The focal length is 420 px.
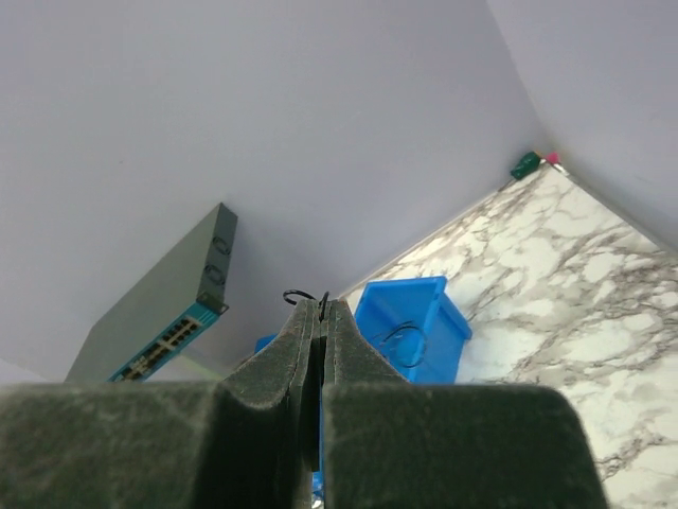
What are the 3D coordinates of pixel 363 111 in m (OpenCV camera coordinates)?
(0.038, -0.251, 0.720)

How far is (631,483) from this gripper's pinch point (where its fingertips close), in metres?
0.46

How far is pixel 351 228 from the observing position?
0.85 m

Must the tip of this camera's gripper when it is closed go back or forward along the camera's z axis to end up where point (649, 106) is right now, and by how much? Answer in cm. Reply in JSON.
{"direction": "forward", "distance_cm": 29.1}

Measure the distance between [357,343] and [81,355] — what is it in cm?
90.8

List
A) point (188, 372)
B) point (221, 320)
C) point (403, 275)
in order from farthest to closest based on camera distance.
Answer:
1. point (188, 372)
2. point (221, 320)
3. point (403, 275)

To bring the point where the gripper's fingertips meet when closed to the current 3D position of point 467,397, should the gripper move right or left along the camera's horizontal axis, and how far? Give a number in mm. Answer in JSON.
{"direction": "right", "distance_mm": 16}

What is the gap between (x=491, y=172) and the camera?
0.82 metres

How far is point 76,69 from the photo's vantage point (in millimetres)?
629

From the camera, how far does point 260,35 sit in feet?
2.08

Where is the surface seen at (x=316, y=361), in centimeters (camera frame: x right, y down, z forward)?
(-0.6, 2.3, 9.2)

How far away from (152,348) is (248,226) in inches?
12.29

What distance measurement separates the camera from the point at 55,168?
2.327 ft

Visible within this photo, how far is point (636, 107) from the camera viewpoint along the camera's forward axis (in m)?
0.46

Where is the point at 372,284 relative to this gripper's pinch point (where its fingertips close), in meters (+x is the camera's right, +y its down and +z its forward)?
(0.057, 0.027, 0.553)

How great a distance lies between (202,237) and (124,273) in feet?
0.82

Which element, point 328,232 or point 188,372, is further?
point 188,372

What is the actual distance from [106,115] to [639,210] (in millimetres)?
839

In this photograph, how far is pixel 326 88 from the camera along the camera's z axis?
691mm

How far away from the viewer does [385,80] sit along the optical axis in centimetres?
69.4

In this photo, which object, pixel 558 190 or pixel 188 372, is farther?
pixel 188 372

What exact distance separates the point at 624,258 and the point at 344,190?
470mm

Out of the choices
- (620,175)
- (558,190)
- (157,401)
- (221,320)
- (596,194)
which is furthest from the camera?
(221,320)

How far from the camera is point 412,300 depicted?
26.68 inches

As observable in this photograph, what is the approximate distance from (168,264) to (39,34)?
39.7cm

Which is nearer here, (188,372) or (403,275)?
(403,275)

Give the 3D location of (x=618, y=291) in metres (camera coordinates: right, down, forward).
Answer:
(0.371, 0.046, 0.553)
